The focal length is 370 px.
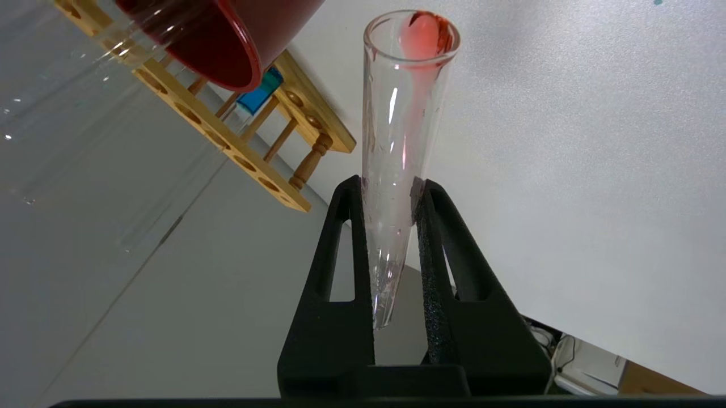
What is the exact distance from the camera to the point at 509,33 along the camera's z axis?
170mm

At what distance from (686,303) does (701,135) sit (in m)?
0.19

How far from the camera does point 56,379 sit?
0.43 m

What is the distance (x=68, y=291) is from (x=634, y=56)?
55.4cm

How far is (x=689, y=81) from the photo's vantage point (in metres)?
0.14

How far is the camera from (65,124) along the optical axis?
1.267 ft

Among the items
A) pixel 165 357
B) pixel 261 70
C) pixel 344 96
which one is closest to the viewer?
pixel 261 70

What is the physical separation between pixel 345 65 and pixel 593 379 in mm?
2641

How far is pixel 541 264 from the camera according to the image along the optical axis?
0.37 metres

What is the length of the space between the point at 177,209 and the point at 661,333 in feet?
1.85

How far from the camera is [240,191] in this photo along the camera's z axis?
54.7 centimetres

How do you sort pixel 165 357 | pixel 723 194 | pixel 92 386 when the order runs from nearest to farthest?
pixel 723 194
pixel 92 386
pixel 165 357

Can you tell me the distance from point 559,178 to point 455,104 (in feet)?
0.28

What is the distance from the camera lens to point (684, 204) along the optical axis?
199mm

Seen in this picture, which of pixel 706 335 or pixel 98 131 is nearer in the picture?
pixel 706 335

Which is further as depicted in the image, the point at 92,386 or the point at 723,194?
the point at 92,386

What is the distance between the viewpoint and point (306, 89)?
311 millimetres

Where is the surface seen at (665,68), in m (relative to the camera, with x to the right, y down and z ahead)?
(0.122, -0.053, 0.145)

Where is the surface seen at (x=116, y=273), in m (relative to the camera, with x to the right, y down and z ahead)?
(-0.303, 0.090, 0.453)

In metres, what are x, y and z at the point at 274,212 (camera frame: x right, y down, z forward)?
(-0.137, 0.018, 0.596)

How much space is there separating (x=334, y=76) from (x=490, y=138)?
0.13 meters

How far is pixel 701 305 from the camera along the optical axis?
0.890 feet

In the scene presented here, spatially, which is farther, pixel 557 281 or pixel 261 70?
pixel 557 281
